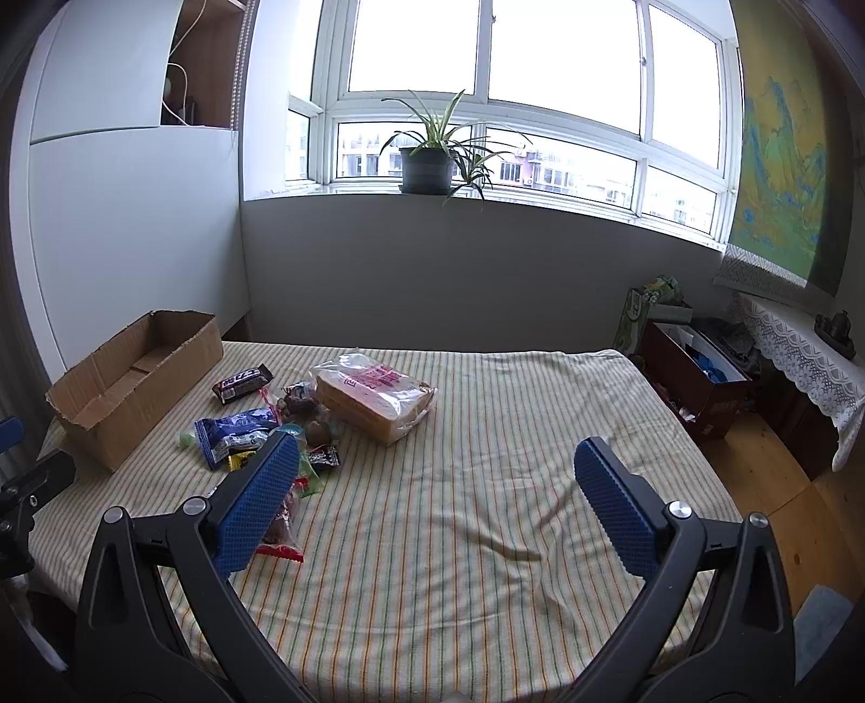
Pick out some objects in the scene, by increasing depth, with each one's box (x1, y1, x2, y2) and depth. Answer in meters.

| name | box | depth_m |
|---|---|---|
| red plastic snack bag | [255, 477, 308, 563] | 0.193 |
| yellow snack package | [227, 450, 255, 471] | 0.251 |
| blue snack package | [195, 407, 278, 470] | 0.261 |
| dark chocolate bar wrapper | [212, 364, 273, 405] | 0.343 |
| brown cardboard box | [637, 322, 751, 441] | 0.525 |
| green potted plant | [380, 90, 510, 198] | 0.714 |

